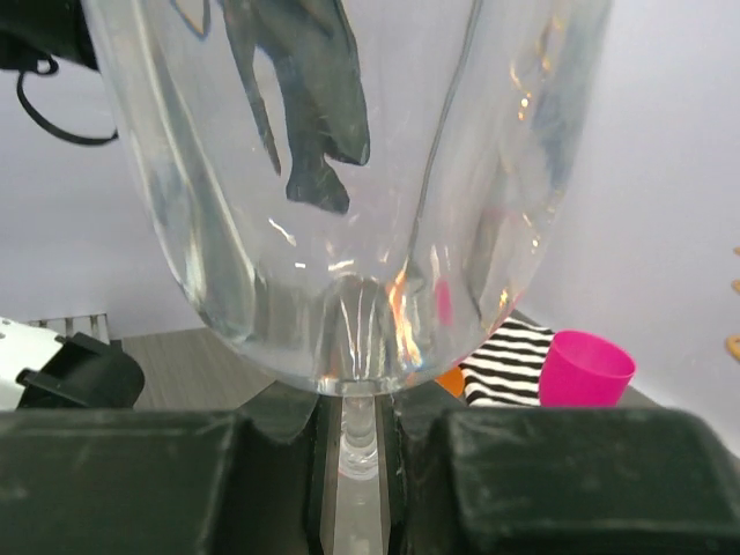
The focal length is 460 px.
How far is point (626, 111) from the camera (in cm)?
72.3
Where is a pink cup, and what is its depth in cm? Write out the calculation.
Position in the image: (586, 370)
Endpoints: (542, 368), (635, 368)
Size in the image = 635 - 542 = 93 px
Physical size ≈ 8.7 cm
Distance = focal length × physical size / size in the image = 460 × 8.7 / 93 = 43.0 cm
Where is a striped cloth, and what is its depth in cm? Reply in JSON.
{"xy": [502, 372], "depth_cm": 68.2}
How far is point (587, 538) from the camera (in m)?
0.029
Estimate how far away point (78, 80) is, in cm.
52.3
